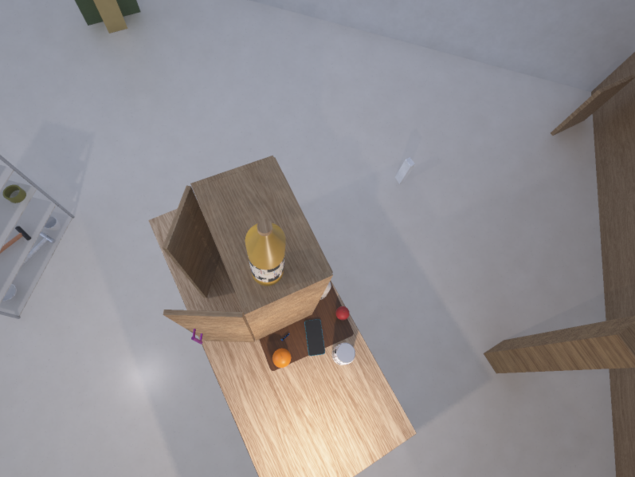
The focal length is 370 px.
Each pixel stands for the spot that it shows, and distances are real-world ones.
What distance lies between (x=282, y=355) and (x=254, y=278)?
0.62m

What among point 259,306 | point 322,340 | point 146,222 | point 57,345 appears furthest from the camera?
point 146,222

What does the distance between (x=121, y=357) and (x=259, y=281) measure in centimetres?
180.9

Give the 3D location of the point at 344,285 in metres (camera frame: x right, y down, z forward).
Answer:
(0.190, 0.335, 2.622)

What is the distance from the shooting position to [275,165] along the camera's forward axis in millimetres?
1148

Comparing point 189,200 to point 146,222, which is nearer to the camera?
point 189,200

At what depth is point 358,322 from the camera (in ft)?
8.33

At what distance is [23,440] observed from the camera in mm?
2096

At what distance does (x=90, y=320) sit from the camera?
2362 millimetres

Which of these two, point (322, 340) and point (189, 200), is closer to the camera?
point (189, 200)

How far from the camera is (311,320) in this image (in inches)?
63.79

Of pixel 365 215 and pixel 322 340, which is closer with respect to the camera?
pixel 322 340

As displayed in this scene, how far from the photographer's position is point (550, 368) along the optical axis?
2.00 m

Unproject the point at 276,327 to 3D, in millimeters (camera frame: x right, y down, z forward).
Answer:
(-164, 358, 1495)

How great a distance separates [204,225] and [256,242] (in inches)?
24.46

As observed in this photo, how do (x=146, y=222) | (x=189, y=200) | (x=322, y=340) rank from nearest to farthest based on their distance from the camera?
(x=189, y=200) → (x=322, y=340) → (x=146, y=222)

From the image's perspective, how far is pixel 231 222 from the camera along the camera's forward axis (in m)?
1.06

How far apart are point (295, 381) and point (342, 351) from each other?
0.24 m

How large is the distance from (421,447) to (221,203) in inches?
81.41

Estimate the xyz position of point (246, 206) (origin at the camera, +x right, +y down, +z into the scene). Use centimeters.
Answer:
(-20.8, -9.4, 108.8)

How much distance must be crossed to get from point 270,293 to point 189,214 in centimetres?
36.8

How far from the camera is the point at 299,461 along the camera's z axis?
1.43 m

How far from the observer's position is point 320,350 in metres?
1.58
